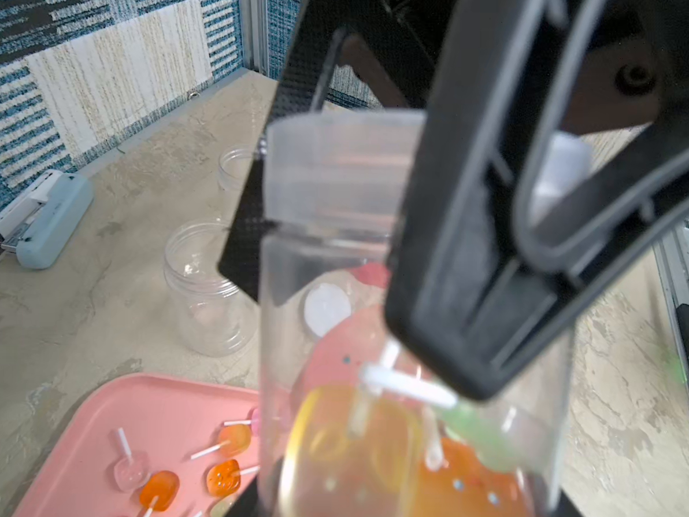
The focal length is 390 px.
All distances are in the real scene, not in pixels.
The Euclidean distance from pixel 575,469 to pixel 77,380 measures 41.3 cm.
The Euclidean distance from pixel 599,471 to pixel 238,451 measures 30.2 cm.
The Euclidean distance from pixel 99,118 to pixel 188,22 measures 17.8 cm.
From the lens, pixel 77,380 is about 34.0 cm away.
In camera coordinates, pixel 188,22 has a depth of 58.3 cm.
Out of pixel 599,471 and pixel 146,132, closest to the camera is pixel 599,471.
From the camera's viewpoint, the closer of pixel 99,118 and pixel 238,451 is pixel 238,451.
